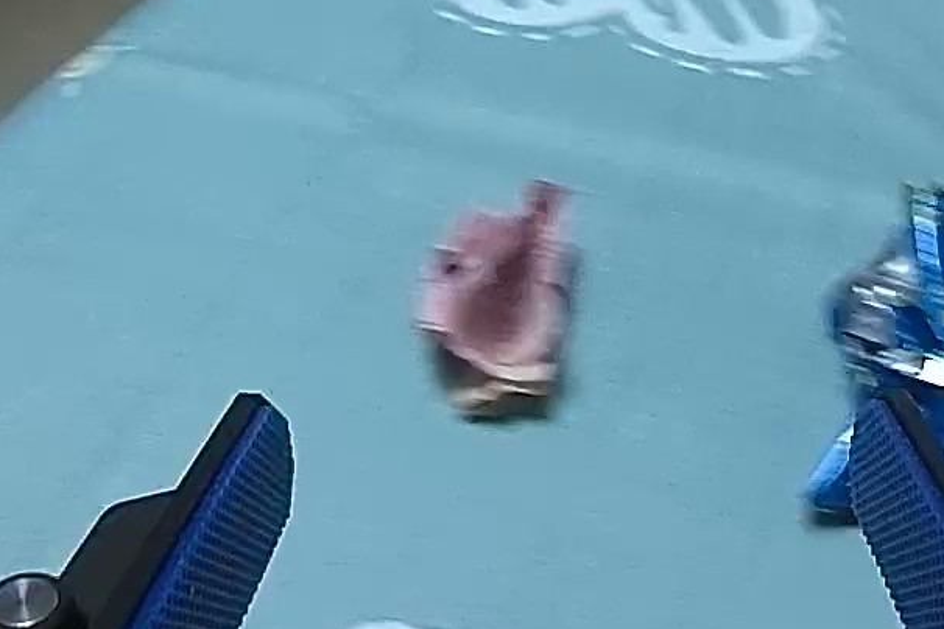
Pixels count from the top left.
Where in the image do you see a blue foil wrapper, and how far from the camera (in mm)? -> 901,338, 229 millimeters
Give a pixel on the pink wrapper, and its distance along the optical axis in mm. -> 496,301, 245 millimeters
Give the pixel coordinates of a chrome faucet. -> not in this picture
